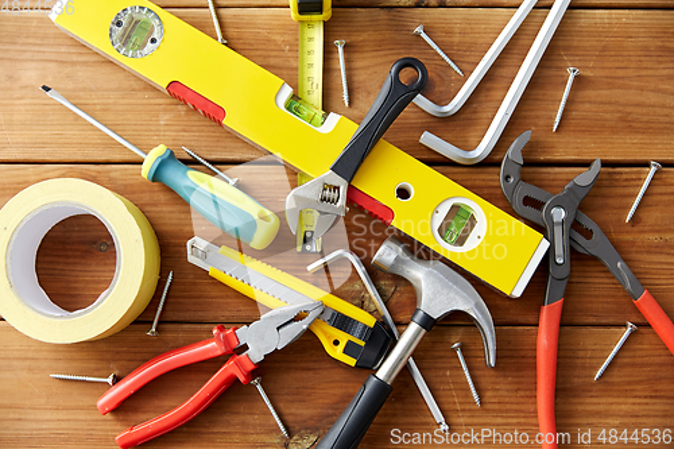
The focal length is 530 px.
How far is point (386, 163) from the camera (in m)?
0.388
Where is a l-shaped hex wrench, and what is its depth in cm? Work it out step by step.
Position in the image: (388, 324)
Endpoints: (337, 250), (448, 429)
Size in pixels = √((448 − 337)² + (429 − 250)²) = 211 px
Physical size ≈ 15.8 cm
Depth = focal length × physical size ÷ size in pixels = 530 × 15.8 ÷ 211 = 39.7 cm
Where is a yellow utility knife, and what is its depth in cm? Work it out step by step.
Position in the image: (287, 289)
Endpoints: (188, 243), (384, 351)
Size in pixels = √((384 − 188)² + (351 − 243)²) = 224 px
Physical size ≈ 16.1 cm
Depth = focal length × physical size ÷ size in pixels = 530 × 16.1 ÷ 224 = 38.1 cm
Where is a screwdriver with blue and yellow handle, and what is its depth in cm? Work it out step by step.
Position in the image: (198, 189)
Endpoints: (42, 86), (271, 237)
Size in pixels = √((271 − 42)² + (237 − 86)²) = 274 px
Physical size ≈ 19.4 cm
Depth = focal length × physical size ÷ size in pixels = 530 × 19.4 ÷ 274 = 37.5 cm
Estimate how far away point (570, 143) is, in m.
0.421
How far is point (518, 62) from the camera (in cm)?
42.4
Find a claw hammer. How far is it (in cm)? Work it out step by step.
Position in the image: (427, 313)
Endpoints: (339, 448), (452, 270)
Size in pixels = √((452 − 339)² + (448 − 270)²) = 211 px
Physical size ≈ 15.0 cm
Depth = focal length × physical size ÷ size in pixels = 530 × 15.0 ÷ 211 = 37.7 cm
